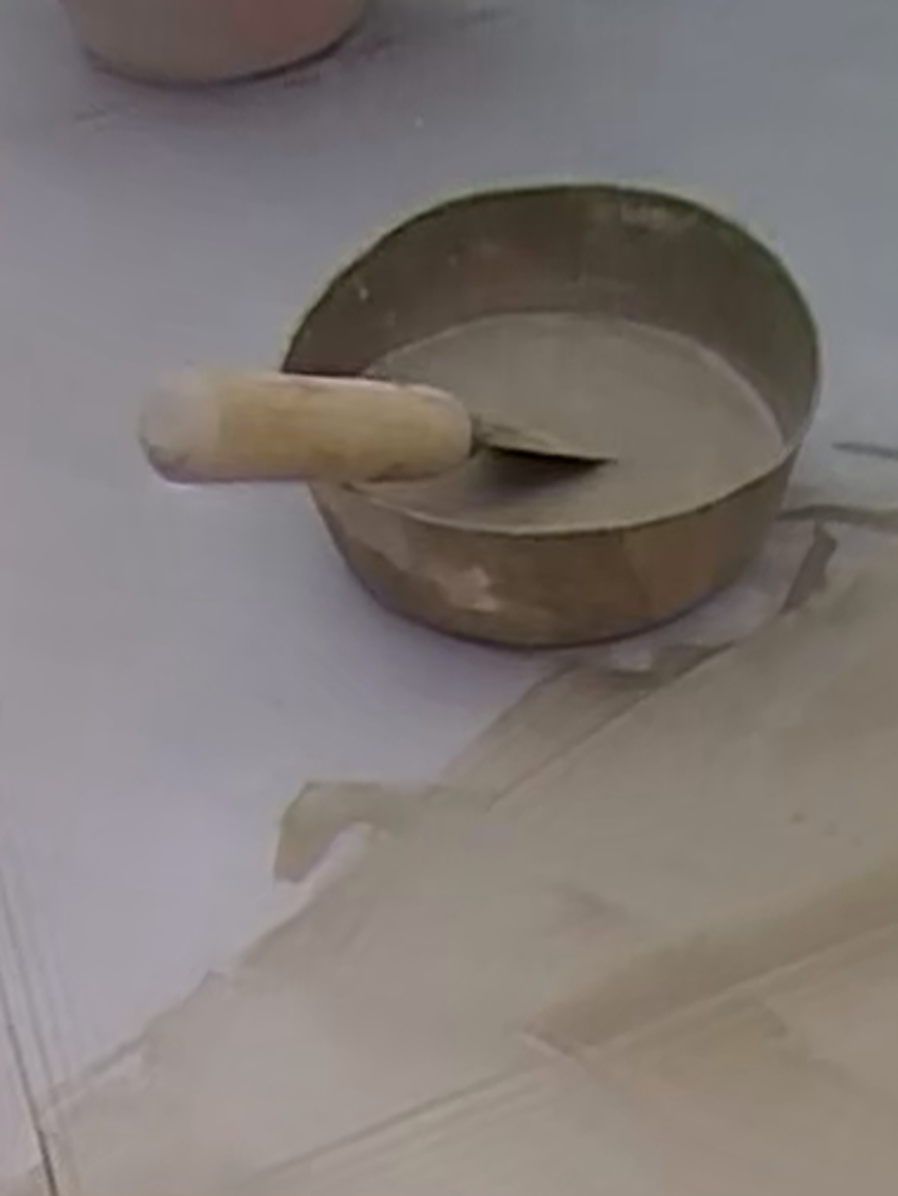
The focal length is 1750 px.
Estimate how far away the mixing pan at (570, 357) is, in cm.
63.5
